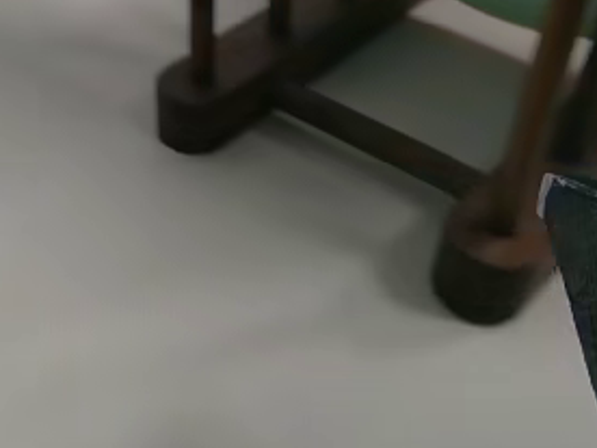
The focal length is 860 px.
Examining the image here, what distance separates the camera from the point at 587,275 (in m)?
0.100

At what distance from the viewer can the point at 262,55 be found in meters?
0.257

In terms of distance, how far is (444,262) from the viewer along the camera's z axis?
20.5 cm

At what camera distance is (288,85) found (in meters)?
0.256

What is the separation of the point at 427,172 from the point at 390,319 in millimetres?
45

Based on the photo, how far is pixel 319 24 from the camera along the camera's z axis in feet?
0.894

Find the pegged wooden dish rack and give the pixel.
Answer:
(433, 107)

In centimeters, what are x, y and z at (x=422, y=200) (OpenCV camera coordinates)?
(3.3, -0.7, 24.0)

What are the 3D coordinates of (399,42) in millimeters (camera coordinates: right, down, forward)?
(35, -64, 302)

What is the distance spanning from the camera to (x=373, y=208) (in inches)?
9.36

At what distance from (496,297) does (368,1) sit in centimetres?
12.7

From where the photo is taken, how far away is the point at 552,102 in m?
0.184

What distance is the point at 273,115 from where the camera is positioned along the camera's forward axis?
266mm
